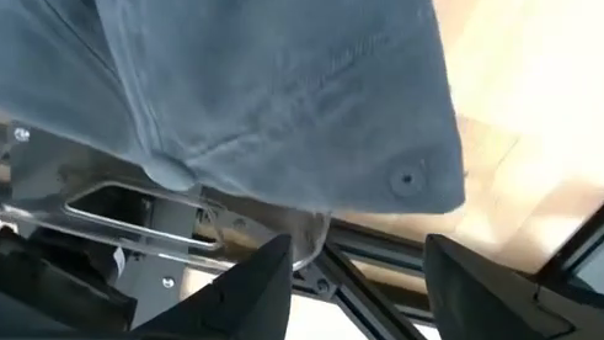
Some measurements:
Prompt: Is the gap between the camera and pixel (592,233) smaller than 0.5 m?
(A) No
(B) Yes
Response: B

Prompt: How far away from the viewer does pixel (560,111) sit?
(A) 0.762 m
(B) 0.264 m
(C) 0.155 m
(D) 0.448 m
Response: B

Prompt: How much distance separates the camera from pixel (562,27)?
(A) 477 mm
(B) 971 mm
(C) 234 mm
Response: C

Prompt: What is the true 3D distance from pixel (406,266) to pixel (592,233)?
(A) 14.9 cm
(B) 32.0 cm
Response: A

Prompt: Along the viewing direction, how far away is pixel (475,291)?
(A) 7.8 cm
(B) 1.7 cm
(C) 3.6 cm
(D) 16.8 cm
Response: A

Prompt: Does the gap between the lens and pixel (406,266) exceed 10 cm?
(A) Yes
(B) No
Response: A

